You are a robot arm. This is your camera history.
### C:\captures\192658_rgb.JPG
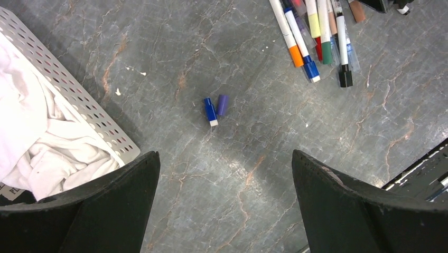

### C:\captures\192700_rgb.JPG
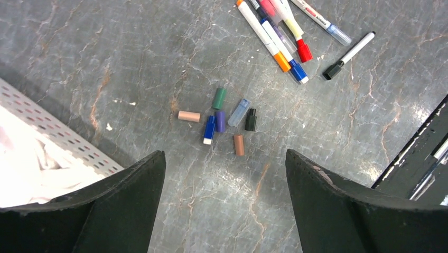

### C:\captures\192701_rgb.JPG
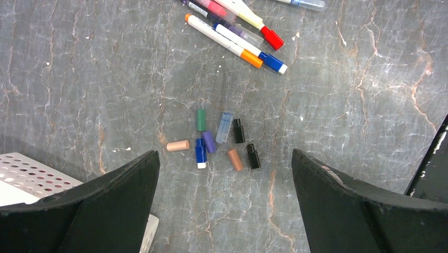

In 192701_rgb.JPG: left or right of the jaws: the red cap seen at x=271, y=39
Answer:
Right
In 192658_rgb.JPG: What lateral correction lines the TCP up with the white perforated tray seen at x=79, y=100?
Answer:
Left 188 mm
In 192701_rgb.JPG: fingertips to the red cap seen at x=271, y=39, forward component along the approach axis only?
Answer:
194 mm
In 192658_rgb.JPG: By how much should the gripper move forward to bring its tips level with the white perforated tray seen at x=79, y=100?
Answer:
133 mm
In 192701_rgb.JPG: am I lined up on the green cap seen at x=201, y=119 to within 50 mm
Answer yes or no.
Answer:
No
